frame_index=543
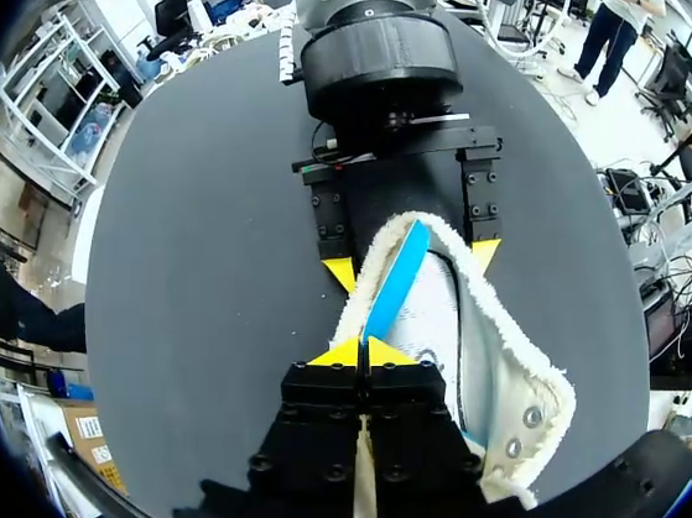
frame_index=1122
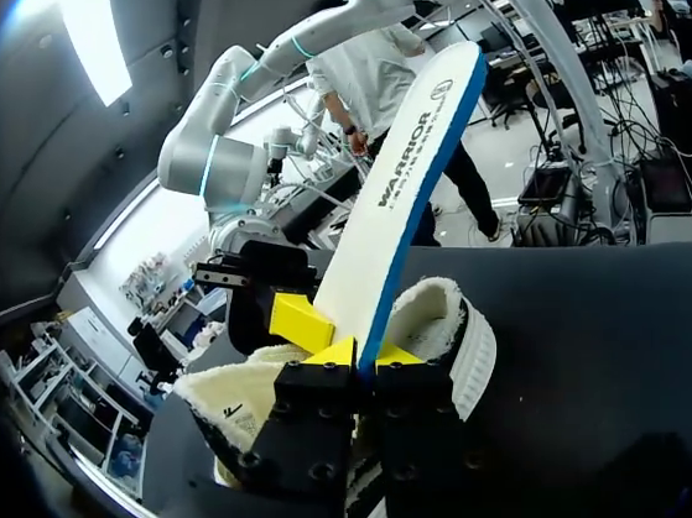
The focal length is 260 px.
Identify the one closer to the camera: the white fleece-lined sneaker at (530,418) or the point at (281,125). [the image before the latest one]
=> white fleece-lined sneaker at (530,418)
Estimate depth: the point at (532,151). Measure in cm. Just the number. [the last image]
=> 169.8
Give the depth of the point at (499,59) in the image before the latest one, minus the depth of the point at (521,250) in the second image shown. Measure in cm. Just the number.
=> 5.1
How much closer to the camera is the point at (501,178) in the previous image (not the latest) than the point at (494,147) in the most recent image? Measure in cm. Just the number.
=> 205.3
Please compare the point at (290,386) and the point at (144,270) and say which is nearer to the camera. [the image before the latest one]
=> point at (290,386)
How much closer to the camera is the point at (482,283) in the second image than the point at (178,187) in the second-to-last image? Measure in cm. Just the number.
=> 5.5
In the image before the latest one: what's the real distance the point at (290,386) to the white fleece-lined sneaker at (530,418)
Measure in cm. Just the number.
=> 9.5
